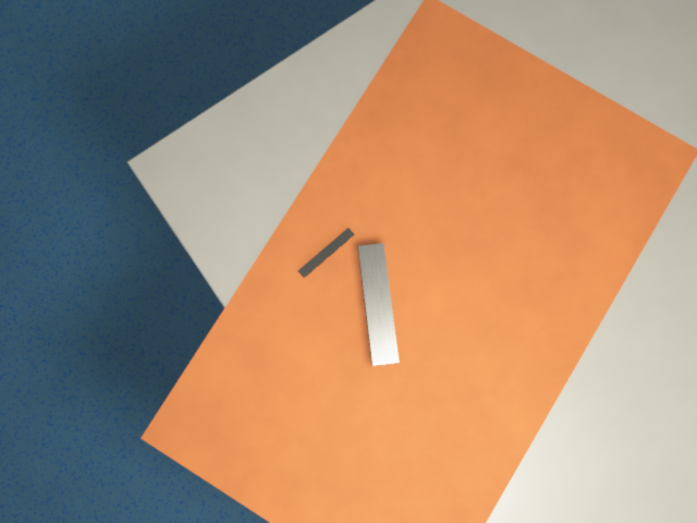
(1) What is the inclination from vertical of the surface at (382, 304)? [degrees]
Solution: 90°.
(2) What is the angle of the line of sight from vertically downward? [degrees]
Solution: 9°.
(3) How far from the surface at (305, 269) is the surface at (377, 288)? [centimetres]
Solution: 9.6cm.
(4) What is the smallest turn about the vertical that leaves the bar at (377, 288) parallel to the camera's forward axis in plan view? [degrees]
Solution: 5°.
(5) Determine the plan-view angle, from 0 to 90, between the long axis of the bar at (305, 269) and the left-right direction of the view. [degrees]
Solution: 41°.
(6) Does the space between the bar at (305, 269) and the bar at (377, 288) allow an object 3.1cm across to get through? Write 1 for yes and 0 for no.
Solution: 0
